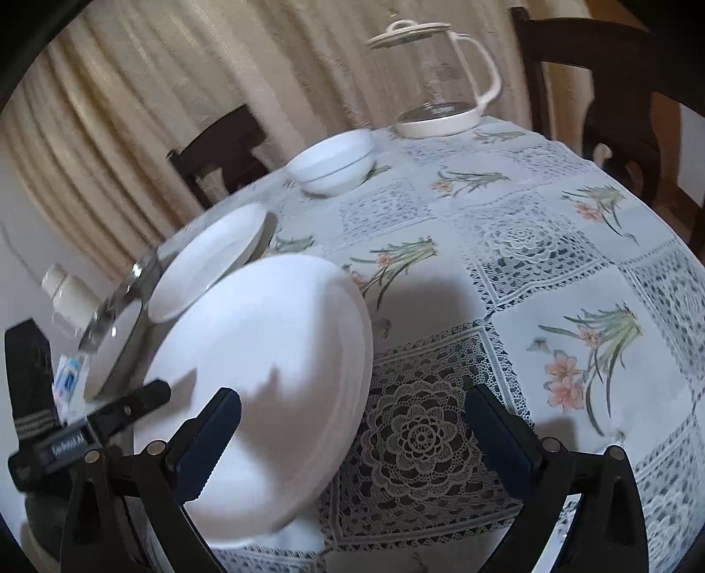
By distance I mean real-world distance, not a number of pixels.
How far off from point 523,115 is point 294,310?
2.834 feet

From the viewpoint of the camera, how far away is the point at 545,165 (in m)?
0.200

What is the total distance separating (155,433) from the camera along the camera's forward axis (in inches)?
5.90

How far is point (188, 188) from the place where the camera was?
72.2cm

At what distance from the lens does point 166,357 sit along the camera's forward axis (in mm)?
192

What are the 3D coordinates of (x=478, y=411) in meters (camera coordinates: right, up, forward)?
(0.047, -0.039, 0.090)

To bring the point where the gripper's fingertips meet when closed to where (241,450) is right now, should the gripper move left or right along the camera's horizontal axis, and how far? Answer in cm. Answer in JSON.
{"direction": "left", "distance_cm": 7.0}

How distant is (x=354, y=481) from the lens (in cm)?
10.7

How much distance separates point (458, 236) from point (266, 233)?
9.15 inches

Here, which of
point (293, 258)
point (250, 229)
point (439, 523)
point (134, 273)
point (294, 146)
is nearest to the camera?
point (439, 523)

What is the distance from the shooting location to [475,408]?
9.2 centimetres

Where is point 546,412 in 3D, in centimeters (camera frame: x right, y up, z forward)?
(8.5, -4.5, 9.2)

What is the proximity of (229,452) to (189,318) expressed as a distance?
0.127 m

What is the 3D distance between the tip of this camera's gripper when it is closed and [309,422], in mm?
36

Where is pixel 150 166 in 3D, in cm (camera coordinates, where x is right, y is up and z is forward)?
(-70.5, 49.5, 63.8)

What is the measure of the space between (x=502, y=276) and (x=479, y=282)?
0.016m

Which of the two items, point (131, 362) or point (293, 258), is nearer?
point (293, 258)

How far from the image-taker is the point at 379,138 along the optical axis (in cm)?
40.9

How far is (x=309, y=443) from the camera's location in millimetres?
128

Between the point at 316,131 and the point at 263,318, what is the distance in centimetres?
57.9

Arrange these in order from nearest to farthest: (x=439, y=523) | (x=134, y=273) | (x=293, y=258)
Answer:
(x=439, y=523), (x=293, y=258), (x=134, y=273)

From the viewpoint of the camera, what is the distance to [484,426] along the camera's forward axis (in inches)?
3.32

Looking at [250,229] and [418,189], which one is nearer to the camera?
[418,189]

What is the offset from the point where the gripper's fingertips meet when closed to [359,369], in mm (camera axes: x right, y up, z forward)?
(1, 11, -16)

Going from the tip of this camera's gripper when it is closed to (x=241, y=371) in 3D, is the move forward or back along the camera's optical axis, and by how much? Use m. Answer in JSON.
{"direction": "forward", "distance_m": 0.050}

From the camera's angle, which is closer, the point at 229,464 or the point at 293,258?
the point at 229,464

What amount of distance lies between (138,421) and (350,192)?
0.318 metres
